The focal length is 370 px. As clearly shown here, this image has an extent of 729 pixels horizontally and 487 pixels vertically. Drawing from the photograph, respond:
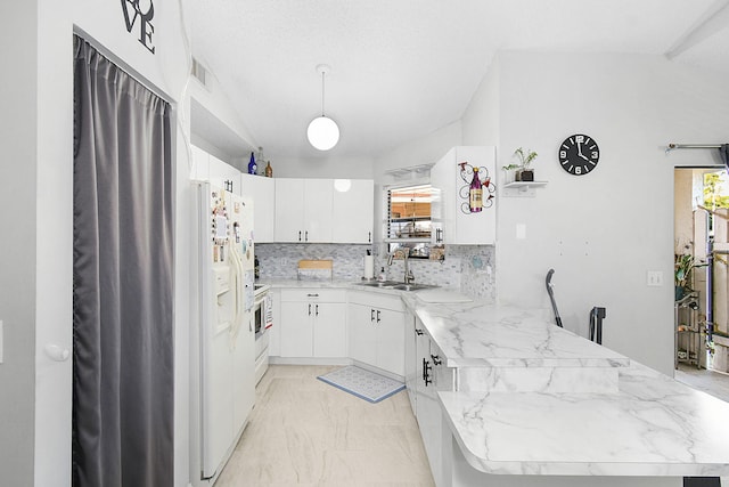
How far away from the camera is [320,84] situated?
3.17m

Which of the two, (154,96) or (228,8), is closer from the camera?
(154,96)

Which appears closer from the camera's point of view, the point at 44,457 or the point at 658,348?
the point at 44,457

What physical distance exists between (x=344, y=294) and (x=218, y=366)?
2.04 metres

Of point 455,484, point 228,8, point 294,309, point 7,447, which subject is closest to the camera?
point 7,447

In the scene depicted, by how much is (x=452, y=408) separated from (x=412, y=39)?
7.69 feet

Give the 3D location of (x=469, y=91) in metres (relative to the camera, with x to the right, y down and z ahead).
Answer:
(0.93, -1.34, 3.24)

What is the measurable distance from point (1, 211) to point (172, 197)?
85 cm

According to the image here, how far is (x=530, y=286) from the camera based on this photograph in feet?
9.03

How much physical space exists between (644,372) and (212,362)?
220 centimetres

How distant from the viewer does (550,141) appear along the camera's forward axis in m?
2.74

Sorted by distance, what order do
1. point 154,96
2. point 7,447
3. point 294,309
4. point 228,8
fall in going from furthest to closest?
1. point 294,309
2. point 228,8
3. point 154,96
4. point 7,447

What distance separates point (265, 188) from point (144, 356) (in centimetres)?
295

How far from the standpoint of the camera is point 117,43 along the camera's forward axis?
4.52 feet

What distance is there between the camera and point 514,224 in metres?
2.76

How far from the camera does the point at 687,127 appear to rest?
270 cm

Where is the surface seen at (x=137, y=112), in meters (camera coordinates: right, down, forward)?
(-0.96, -0.55, 1.56)

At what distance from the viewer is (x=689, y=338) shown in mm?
4039

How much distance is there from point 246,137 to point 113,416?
3.21 metres

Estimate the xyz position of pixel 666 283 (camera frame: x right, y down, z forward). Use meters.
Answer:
(2.24, 0.29, 2.72)

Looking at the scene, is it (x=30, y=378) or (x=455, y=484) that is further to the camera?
(x=455, y=484)

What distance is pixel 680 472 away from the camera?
3.17 ft

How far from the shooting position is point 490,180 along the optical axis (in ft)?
9.16
